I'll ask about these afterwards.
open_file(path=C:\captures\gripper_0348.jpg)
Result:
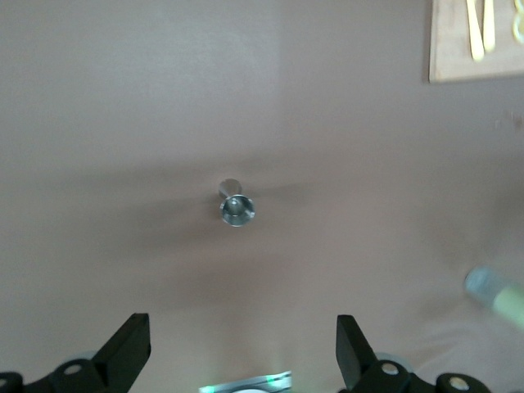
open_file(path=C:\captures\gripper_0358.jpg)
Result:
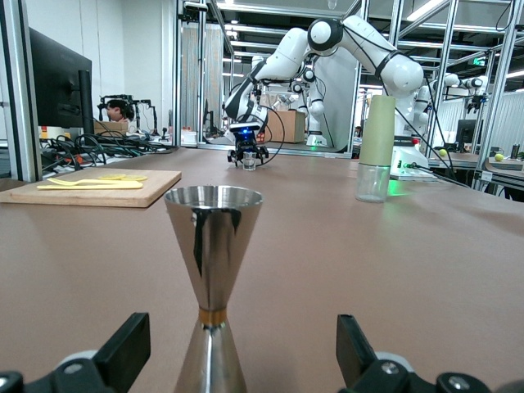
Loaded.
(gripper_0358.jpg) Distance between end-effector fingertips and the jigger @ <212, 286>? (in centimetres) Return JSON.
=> {"estimate_cm": 3.2}
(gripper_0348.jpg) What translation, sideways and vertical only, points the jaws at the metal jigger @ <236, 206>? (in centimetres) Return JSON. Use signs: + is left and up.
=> {"left_cm": 3.2, "up_cm": 2.7}
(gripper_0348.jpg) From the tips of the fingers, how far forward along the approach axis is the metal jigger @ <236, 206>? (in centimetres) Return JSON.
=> {"estimate_cm": 30.8}
